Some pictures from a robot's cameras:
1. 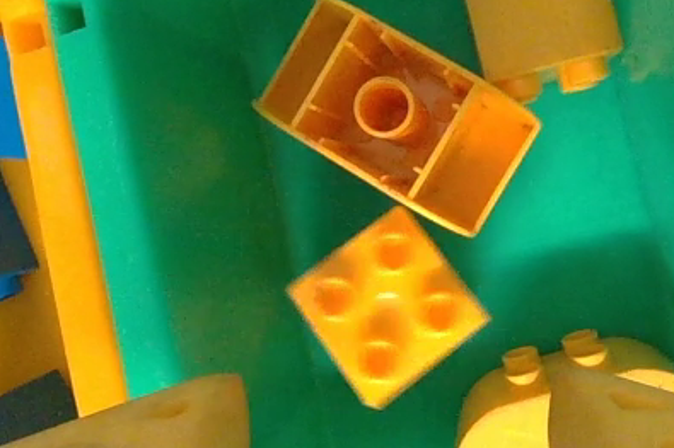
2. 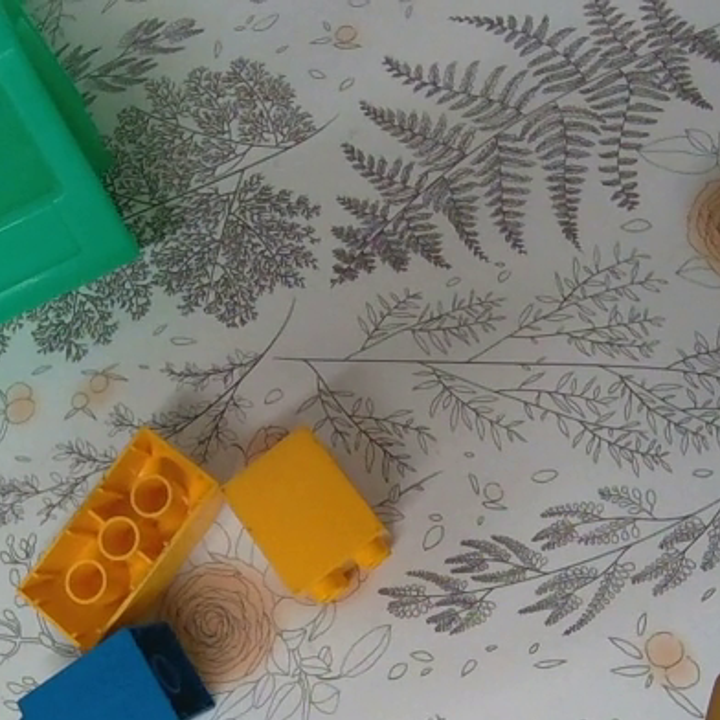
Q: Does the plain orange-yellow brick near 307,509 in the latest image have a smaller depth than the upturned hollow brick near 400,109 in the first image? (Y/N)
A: N.
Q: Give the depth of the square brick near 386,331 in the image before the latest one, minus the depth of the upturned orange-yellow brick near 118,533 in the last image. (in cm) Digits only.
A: -7.9
